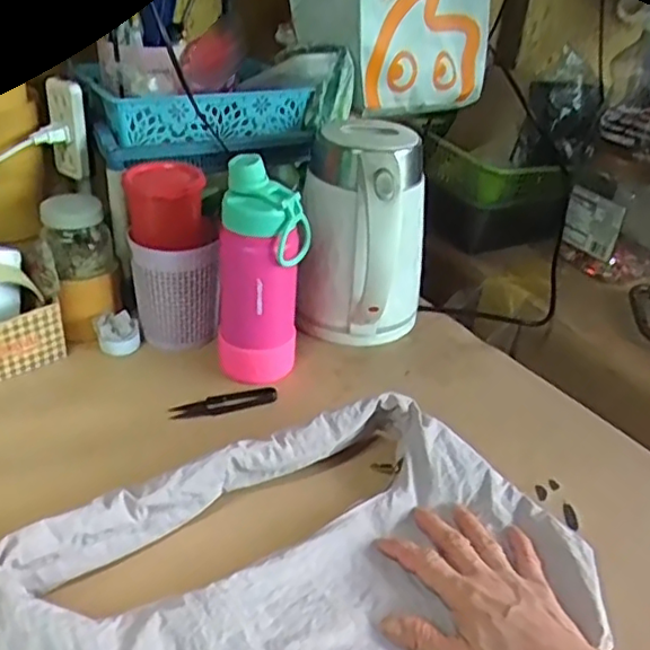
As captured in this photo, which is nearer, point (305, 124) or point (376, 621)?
point (376, 621)

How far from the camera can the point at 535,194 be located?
38.97 inches

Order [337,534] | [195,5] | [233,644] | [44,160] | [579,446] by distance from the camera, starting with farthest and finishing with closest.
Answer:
1. [195,5]
2. [44,160]
3. [579,446]
4. [337,534]
5. [233,644]

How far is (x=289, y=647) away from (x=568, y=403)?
1.325 feet

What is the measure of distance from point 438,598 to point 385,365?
0.30 metres

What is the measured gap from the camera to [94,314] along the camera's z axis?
717 mm

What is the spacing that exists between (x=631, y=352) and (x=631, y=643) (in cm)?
33.7

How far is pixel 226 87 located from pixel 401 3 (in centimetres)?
24.5

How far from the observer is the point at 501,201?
977 mm

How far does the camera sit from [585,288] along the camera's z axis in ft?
3.06

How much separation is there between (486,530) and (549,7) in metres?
0.88

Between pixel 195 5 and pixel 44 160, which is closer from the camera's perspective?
pixel 44 160

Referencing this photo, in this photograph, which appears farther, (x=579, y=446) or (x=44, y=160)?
(x=44, y=160)

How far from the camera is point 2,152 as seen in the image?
0.70m

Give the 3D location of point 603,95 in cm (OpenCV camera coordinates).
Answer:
(39.4, -32.5, 97.2)

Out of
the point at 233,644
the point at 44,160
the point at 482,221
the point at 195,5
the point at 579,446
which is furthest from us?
the point at 482,221

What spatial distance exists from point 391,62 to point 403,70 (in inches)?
0.83

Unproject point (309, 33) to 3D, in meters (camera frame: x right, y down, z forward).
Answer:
(-0.018, -0.347, 0.816)

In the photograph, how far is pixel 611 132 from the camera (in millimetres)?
913

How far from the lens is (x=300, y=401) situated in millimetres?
688

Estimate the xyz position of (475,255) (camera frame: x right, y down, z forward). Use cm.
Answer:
(22.3, -10.3, 101.6)

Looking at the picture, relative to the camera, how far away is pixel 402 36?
2.684 feet

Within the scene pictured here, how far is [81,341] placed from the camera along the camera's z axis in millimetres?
715
